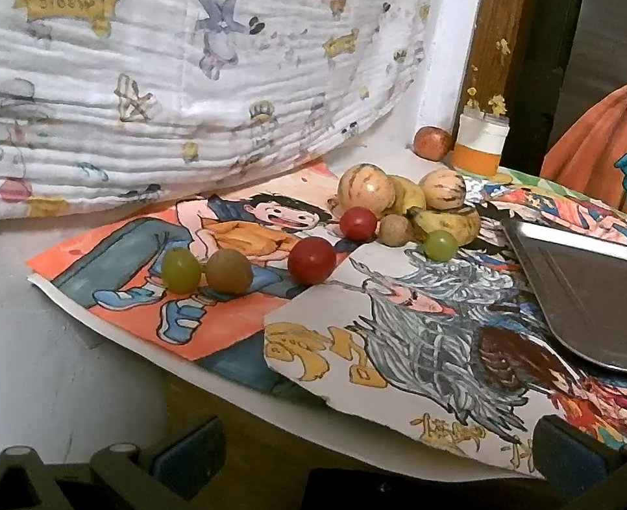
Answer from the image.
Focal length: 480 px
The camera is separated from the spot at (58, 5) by 20 cm.
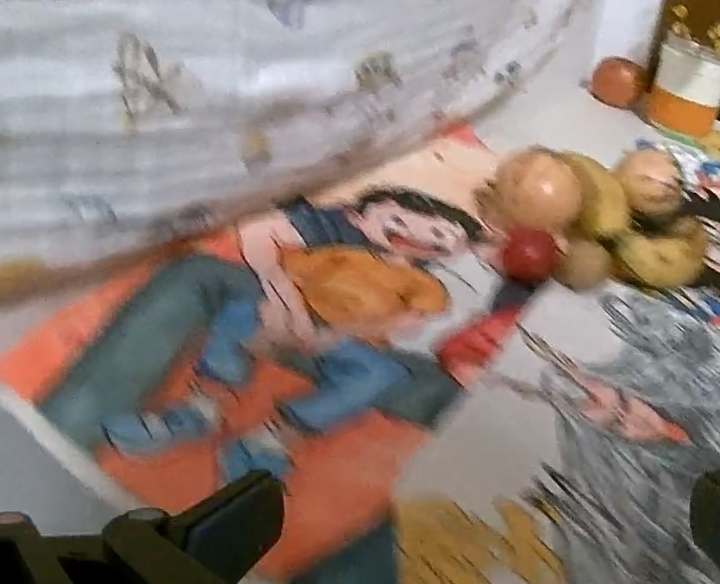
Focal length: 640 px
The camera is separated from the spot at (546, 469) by 20 cm.
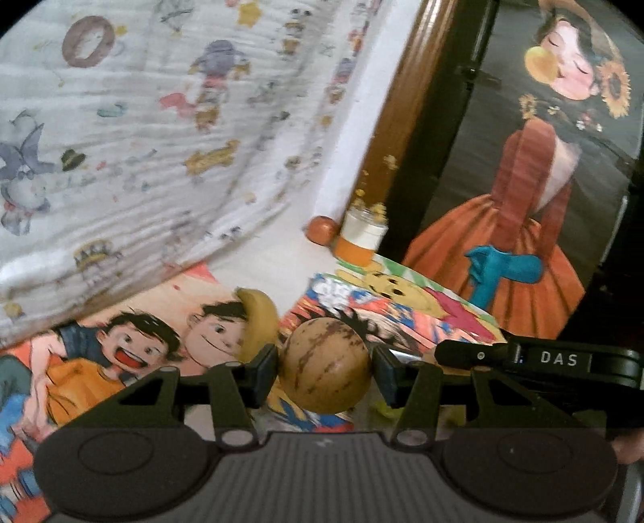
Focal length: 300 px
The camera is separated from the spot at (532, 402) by 6 cm.
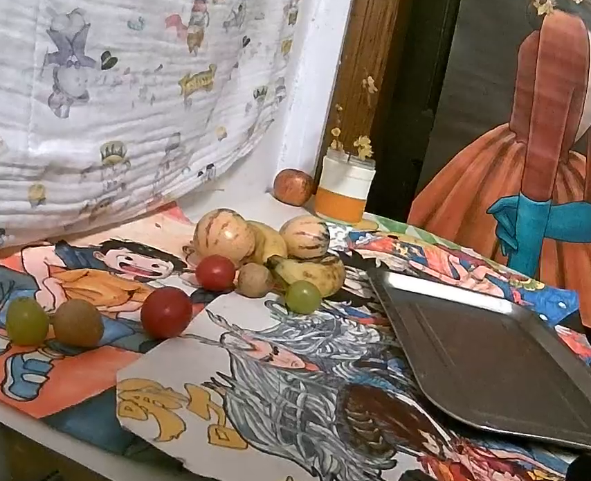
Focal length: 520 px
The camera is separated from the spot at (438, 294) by 53 cm.
